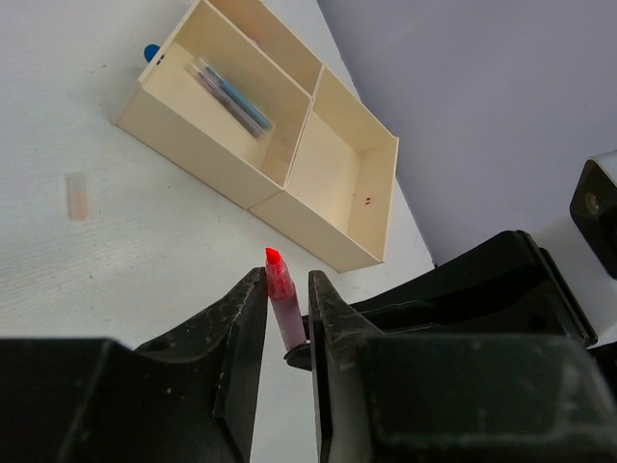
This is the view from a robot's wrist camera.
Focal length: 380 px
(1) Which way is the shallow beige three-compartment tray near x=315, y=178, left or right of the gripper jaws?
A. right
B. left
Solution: A
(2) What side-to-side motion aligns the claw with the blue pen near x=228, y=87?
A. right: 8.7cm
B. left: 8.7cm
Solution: B
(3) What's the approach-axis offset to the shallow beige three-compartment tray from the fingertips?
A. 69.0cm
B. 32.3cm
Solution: B
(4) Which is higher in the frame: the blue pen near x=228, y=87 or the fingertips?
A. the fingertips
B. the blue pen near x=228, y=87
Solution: B
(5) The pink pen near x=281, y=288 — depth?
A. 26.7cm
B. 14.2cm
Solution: B
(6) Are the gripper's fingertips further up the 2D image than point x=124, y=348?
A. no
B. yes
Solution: B
